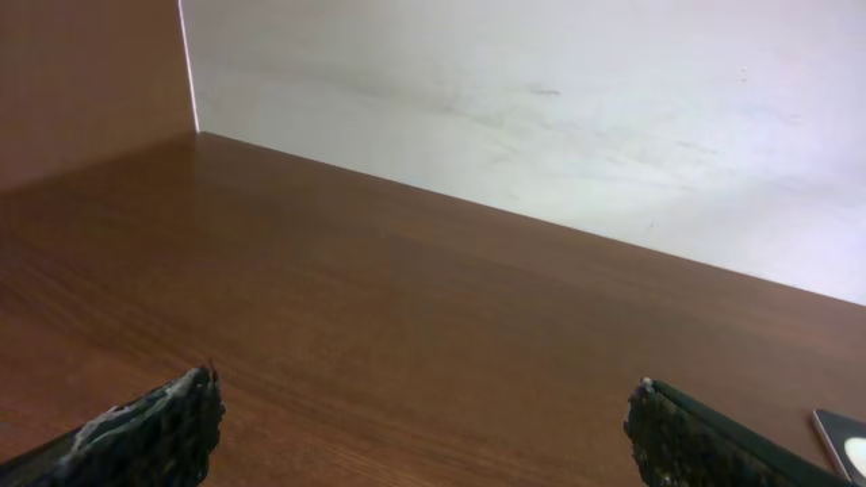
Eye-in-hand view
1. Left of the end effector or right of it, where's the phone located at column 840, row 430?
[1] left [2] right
2
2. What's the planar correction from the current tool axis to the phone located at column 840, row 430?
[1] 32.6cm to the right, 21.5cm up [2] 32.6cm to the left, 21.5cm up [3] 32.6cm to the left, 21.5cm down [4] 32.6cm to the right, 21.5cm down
4
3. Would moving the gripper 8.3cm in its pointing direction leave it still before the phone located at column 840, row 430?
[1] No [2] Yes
2
